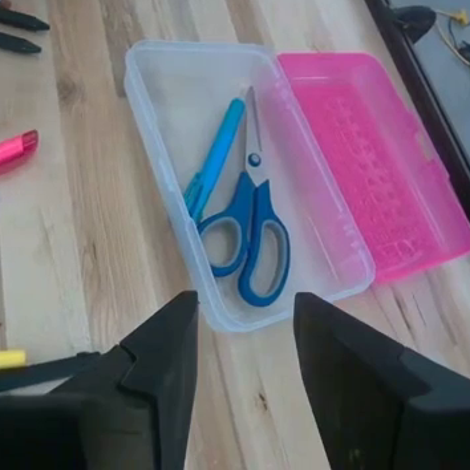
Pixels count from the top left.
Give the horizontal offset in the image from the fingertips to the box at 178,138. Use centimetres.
Just about 3.3 centimetres left.
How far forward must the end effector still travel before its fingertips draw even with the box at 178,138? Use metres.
Roughly 0.238 metres ahead of the tips.
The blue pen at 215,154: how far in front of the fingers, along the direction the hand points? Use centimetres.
Around 22.5 centimetres to go.
